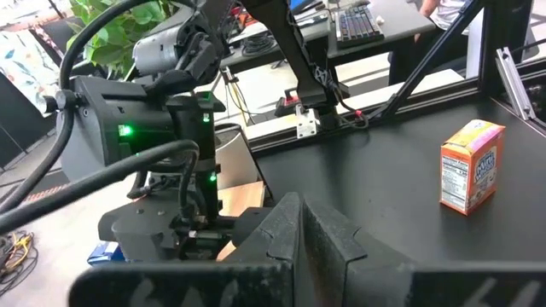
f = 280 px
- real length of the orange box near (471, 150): 14 cm
